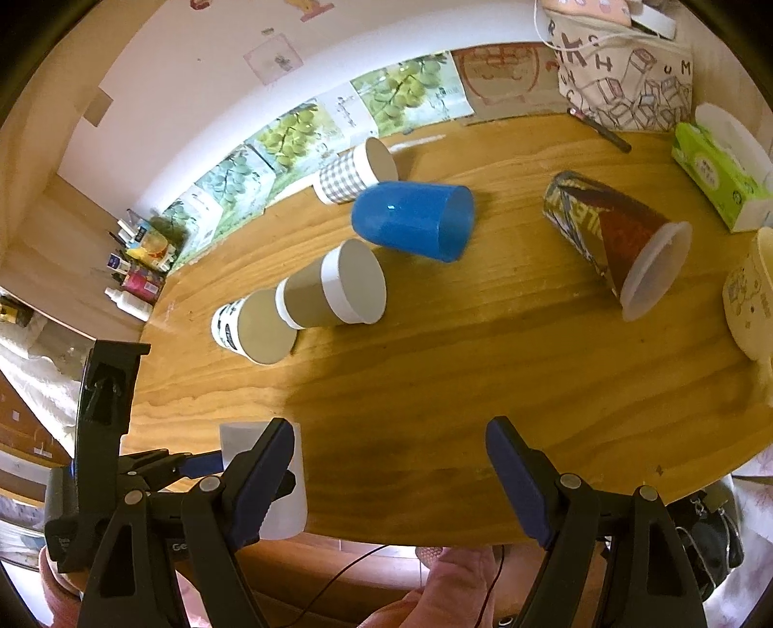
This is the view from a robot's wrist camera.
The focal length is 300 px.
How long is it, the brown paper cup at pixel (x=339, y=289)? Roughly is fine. approximately 10 centimeters
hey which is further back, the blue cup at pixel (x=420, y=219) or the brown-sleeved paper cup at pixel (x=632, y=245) the blue cup
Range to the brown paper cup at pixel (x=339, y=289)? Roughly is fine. approximately 21 centimeters
